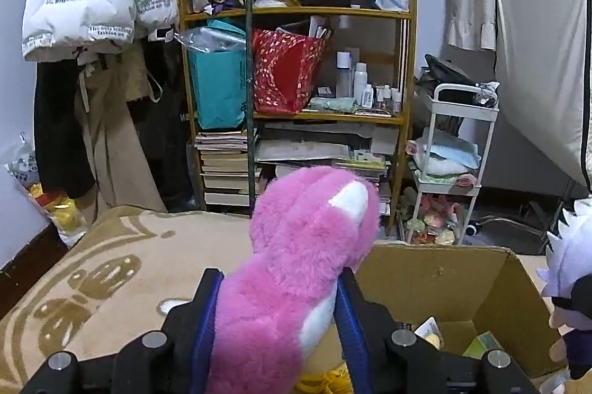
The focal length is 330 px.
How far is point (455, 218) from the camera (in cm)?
106.1
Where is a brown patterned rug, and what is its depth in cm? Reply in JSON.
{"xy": [137, 259], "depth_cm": 42.8}
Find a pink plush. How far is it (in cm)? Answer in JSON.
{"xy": [316, 219], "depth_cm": 10.0}
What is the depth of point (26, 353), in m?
0.27
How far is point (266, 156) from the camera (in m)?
1.07
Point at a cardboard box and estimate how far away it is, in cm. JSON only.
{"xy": [475, 291], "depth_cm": 28.5}
